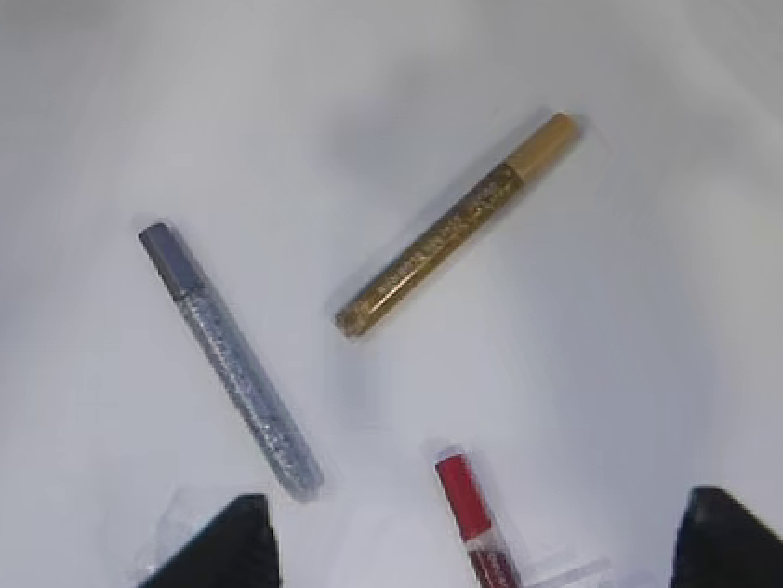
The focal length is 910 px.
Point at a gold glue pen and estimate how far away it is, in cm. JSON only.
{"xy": [557, 136], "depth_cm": 38.2}
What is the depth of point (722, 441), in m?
0.382
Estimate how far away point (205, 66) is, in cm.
39.4
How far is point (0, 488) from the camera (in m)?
0.382
